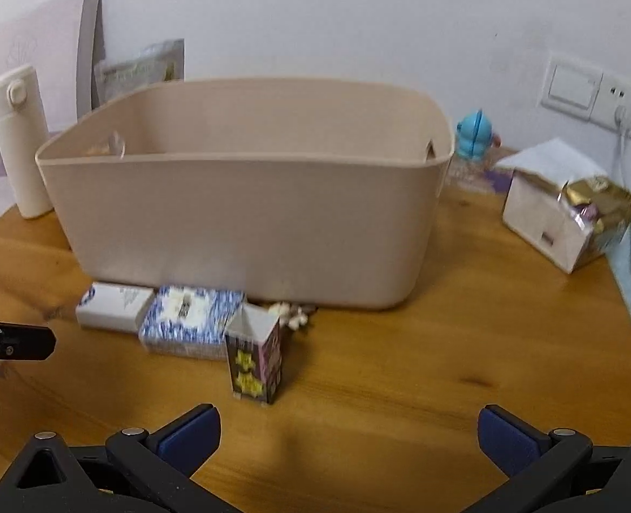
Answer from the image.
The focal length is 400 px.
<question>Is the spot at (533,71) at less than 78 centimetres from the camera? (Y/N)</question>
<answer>Y</answer>
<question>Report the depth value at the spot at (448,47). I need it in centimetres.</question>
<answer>Estimated at 52 centimetres.</answer>
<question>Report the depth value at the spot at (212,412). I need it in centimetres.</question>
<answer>Around 12 centimetres.</answer>
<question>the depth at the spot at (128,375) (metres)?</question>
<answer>Looks like 0.24 metres.</answer>
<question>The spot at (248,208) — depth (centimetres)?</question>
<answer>The camera is 22 centimetres from the spot at (248,208).</answer>
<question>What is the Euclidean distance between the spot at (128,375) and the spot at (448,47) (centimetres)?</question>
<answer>They're about 58 centimetres apart.</answer>
